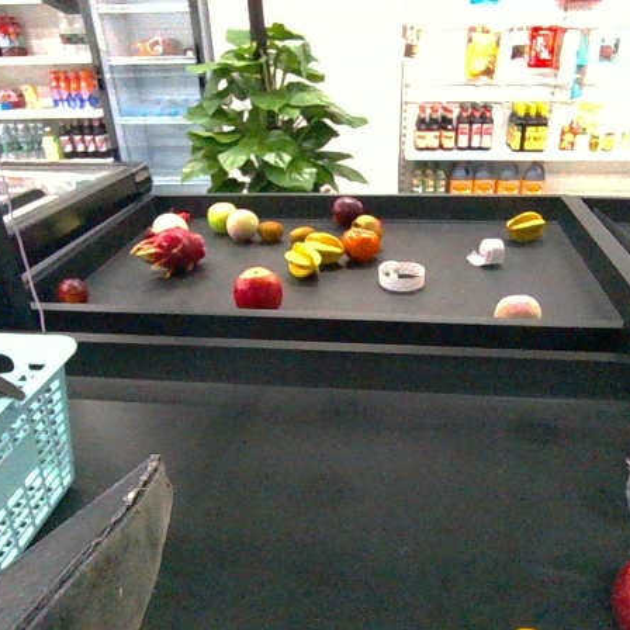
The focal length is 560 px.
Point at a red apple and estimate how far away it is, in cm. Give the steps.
Position in the image: (258, 287)
Opposite edges: (234, 288), (281, 288)
Apparent span = 281 - 234 = 47 px
Actual span ≈ 8.8 cm
Depth = focal length × actual span / apparent span = 560 × 8.8 / 47 = 104.9 cm
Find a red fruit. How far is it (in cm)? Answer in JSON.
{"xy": [173, 249], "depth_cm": 119.3}
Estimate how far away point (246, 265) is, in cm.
127.0
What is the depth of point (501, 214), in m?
1.496
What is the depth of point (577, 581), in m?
0.562
